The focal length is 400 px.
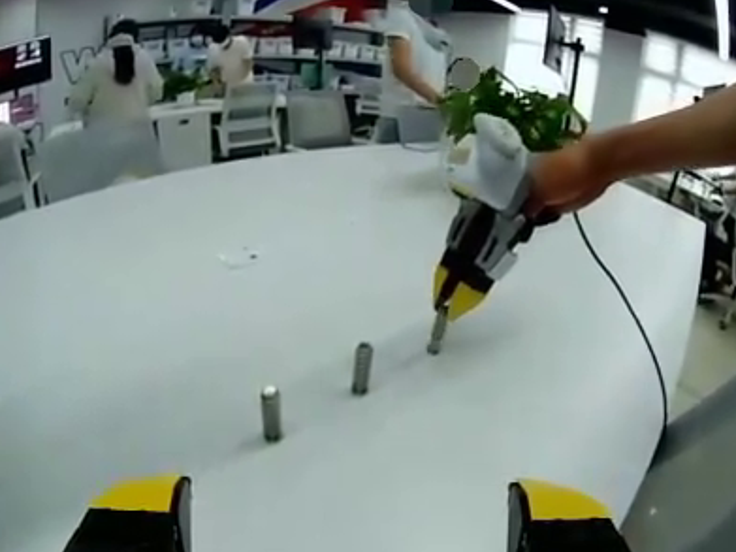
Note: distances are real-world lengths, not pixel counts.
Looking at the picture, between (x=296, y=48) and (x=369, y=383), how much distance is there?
437.1cm

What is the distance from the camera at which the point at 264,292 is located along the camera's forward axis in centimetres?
50.9

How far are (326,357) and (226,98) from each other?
2916 mm

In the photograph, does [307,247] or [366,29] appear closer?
[307,247]

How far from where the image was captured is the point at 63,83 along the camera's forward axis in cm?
368.8

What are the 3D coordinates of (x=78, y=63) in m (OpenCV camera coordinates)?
(-3.811, -2.939, 3.698)

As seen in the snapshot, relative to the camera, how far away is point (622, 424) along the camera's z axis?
34.7 cm

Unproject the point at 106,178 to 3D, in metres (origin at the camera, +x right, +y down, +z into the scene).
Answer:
(-0.817, -0.323, 1.032)

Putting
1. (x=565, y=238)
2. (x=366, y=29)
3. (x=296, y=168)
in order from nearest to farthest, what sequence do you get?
(x=565, y=238)
(x=296, y=168)
(x=366, y=29)

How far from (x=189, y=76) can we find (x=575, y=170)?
3615 mm

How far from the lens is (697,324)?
206.0cm

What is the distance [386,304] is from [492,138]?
0.897ft

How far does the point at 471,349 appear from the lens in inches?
17.57

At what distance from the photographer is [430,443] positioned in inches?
12.79

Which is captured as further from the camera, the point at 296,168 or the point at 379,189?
the point at 296,168

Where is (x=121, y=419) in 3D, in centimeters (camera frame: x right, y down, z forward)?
(-23.0, 13.0, 30.1)

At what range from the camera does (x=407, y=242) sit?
693mm

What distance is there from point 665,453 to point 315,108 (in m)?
2.75

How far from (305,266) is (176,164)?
2.58m

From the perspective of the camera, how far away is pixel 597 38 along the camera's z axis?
4397mm

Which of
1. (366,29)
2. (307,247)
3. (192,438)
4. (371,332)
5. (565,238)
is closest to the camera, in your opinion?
(192,438)

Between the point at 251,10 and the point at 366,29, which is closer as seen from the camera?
the point at 251,10

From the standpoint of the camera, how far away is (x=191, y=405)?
0.33m
